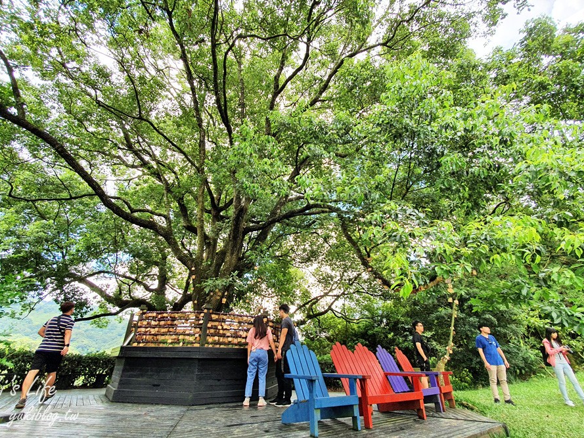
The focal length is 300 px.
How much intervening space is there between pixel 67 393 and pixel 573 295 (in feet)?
37.9

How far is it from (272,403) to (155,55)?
10154 mm

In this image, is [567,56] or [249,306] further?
[249,306]

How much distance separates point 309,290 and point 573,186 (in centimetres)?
1110

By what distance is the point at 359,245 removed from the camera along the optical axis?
31.9 feet

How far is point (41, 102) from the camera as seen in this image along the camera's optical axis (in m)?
8.56

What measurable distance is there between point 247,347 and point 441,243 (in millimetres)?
4708

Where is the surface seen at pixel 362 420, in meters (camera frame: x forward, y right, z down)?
(4.29, 1.01, 2.90)

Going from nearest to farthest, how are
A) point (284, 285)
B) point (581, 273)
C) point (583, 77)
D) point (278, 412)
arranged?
point (581, 273) < point (278, 412) < point (583, 77) < point (284, 285)

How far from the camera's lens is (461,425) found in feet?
13.5

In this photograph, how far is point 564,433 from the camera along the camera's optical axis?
13.2 feet

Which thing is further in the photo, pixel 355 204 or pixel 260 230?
pixel 260 230

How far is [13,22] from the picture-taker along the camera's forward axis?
740cm

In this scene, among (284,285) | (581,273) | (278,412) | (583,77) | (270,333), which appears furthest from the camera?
(284,285)

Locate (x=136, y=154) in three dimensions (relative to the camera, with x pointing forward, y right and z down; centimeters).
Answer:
(1054, -551, -227)

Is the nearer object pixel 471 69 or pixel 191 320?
pixel 191 320

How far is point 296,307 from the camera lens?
1355 cm

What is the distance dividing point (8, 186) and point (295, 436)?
493 inches

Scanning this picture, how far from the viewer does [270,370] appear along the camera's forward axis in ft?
24.1

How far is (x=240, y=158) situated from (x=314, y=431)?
540 centimetres

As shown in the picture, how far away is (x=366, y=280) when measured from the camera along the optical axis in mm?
11807

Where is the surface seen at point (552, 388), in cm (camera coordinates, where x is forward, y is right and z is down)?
(838, 729, 474)

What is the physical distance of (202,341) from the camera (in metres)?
6.49
